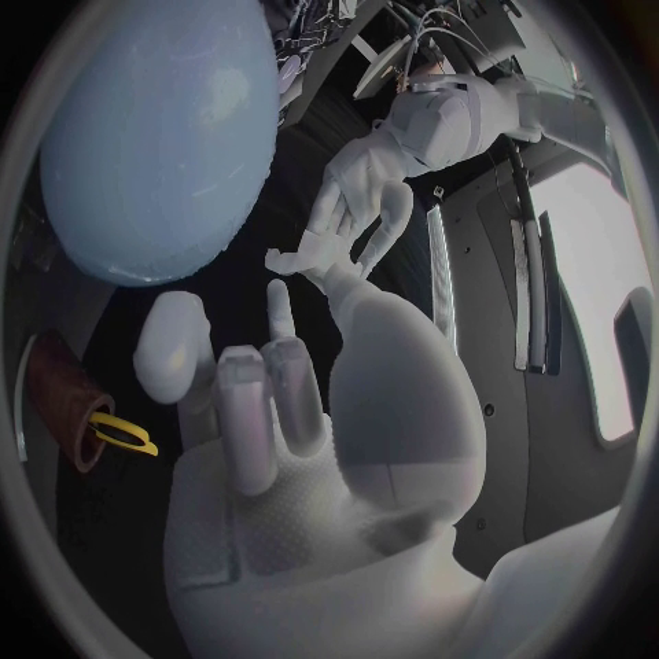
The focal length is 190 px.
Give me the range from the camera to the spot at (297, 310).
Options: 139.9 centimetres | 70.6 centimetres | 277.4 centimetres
70.6 centimetres
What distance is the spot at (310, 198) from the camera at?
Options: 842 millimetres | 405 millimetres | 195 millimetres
842 millimetres
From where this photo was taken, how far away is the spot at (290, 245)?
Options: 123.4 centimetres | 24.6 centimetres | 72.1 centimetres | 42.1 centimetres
72.1 centimetres
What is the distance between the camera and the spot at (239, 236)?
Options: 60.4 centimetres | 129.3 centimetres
60.4 centimetres
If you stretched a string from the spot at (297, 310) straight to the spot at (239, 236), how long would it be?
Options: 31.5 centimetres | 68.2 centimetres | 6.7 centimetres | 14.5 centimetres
31.5 centimetres
